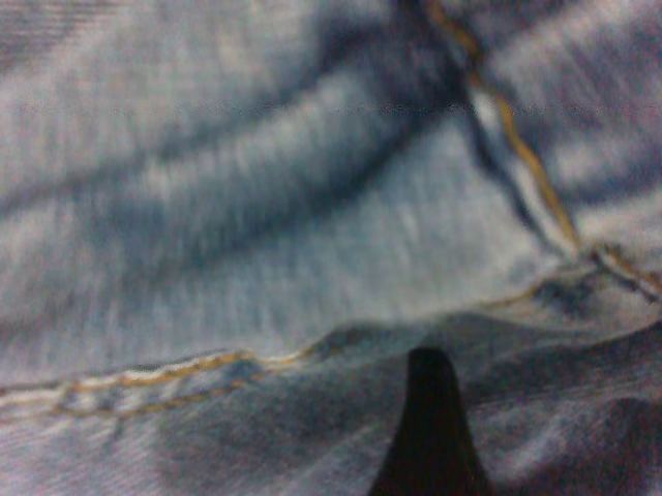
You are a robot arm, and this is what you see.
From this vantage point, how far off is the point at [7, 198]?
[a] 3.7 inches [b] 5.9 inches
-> [b] 5.9 inches
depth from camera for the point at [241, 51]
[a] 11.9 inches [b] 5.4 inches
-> [b] 5.4 inches
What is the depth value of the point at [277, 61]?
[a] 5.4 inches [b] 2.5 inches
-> [a] 5.4 inches
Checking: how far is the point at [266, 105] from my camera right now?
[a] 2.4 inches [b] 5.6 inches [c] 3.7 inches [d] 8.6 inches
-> [b] 5.6 inches
